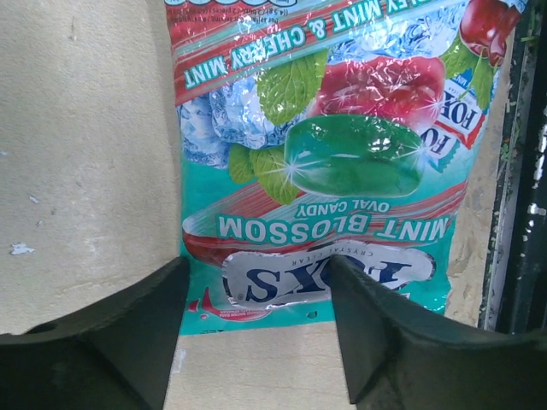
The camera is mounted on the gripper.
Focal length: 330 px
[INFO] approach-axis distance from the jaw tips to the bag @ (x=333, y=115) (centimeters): 1.6
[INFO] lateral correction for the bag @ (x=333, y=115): right
